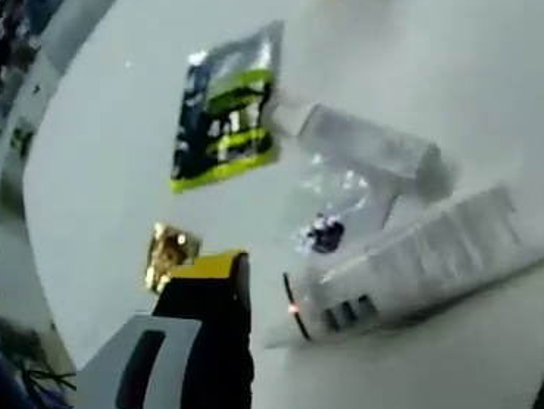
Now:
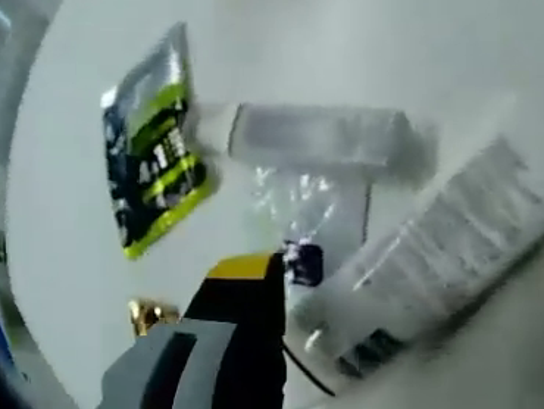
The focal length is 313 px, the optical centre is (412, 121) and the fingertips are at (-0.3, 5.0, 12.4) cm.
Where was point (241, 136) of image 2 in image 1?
[311, 128]
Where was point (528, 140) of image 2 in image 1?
[525, 194]
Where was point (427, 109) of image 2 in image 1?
[458, 147]
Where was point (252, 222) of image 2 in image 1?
[295, 195]
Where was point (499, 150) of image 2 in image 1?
[499, 194]
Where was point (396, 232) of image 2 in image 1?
[404, 229]
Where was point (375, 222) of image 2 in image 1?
[393, 219]
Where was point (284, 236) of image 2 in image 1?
[319, 210]
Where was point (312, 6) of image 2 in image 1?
[393, 43]
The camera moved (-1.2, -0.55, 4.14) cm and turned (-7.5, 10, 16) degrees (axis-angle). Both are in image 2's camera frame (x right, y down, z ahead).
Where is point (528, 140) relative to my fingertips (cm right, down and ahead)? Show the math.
Same point in image 1: (525, 194)
Lens distortion: too large to triangulate
Estimated depth ≈ 13.7 cm
Right of the camera ≈ 5.3 cm
Down from the camera ≈ 0.9 cm
From the fingertips = (right, down, depth) − fingertips = (5.3, 0.9, 13.7) − (-0.3, 5.0, 12.4) = (5.6, -4.1, 1.3) cm
Between the fingers? no
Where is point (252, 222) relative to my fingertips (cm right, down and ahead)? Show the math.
Same point in image 1: (295, 195)
Lens distortion: too large to triangulate
Estimated depth ≈ 14.3 cm
Right of the camera ≈ -8.5 cm
Down from the camera ≈ 5.4 cm
From the fingertips = (right, down, depth) − fingertips = (-8.5, 5.4, 14.3) − (-0.3, 5.0, 12.4) = (-8.2, 0.4, 1.9) cm
Between the fingers? no
